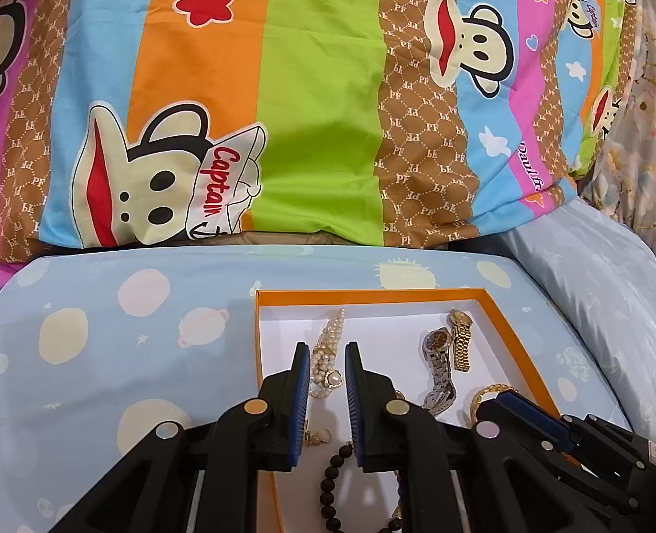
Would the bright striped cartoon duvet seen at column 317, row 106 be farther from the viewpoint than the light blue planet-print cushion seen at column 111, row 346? Yes
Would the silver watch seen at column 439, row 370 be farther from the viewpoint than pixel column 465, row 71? No
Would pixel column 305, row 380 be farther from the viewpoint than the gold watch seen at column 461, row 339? No
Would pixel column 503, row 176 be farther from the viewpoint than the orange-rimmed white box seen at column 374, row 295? Yes
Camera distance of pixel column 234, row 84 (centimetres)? 24.6 centimetres
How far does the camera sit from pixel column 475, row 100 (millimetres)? 365 millimetres
